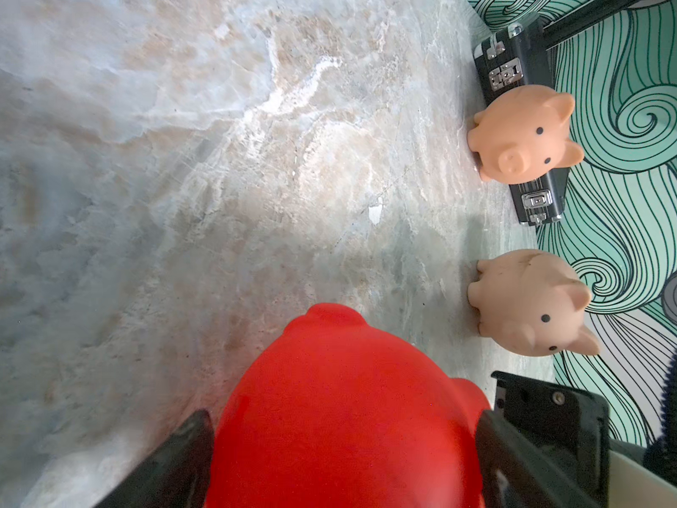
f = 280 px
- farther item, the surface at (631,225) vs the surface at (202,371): The surface at (631,225).
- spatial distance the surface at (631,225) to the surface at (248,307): 772 mm.
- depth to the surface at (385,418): 83 mm.
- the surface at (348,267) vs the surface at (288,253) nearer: The surface at (288,253).
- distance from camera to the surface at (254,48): 163 mm.
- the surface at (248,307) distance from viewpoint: 145 mm.
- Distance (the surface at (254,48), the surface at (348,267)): 134 mm.
